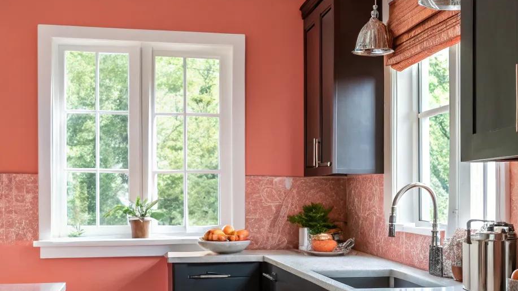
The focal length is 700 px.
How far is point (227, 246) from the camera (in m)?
4.152
